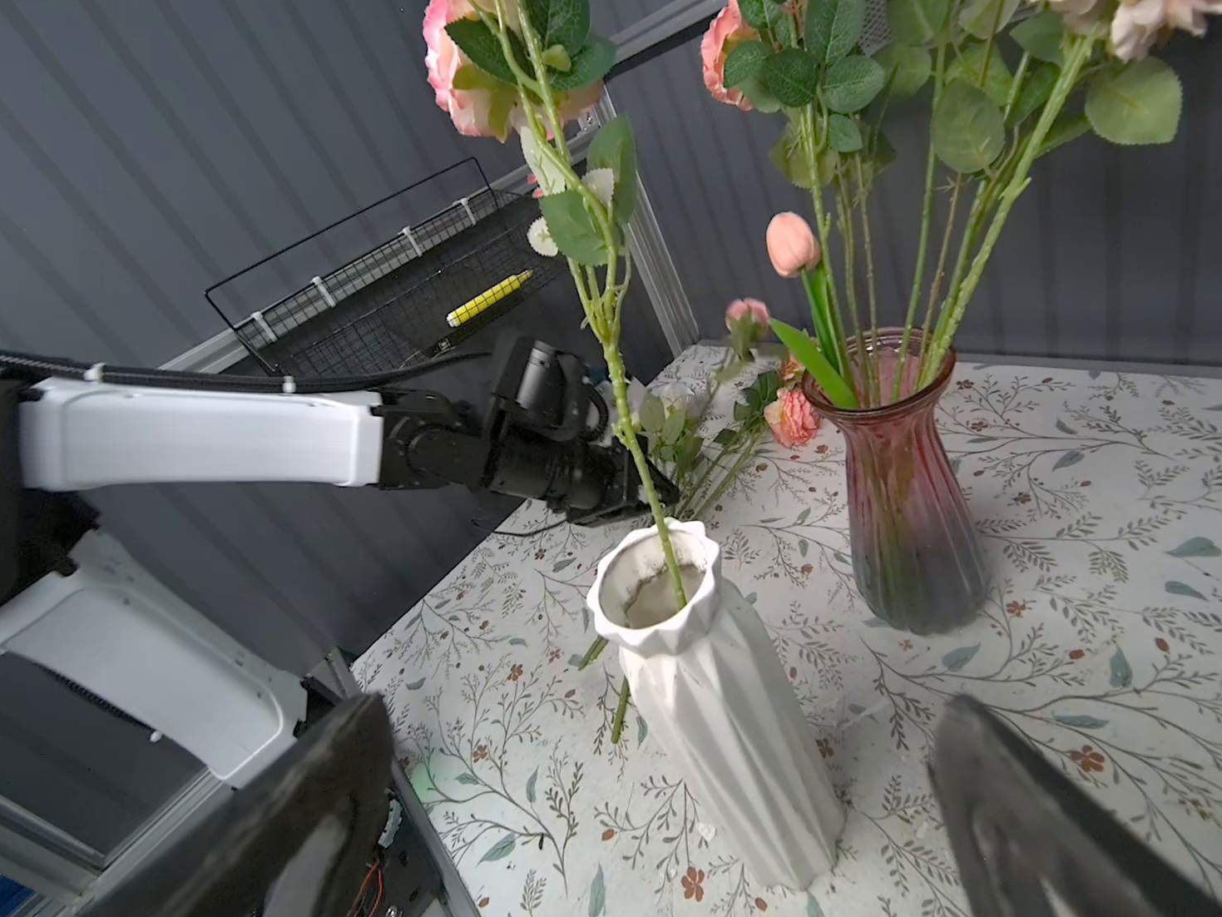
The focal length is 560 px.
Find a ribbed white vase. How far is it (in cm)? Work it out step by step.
Pixel: (714, 698)
Edge pixels: (659, 742), (784, 670)
Apparent span = √((784 − 659)² + (742 − 670)²) = 144 px
Actual span ≈ 7.3 cm
Distance = focal length × actual span ÷ apparent span = 560 × 7.3 ÷ 144 = 28.4 cm
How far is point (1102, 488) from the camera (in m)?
0.485
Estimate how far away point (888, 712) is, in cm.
41.4
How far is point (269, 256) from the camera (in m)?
0.656
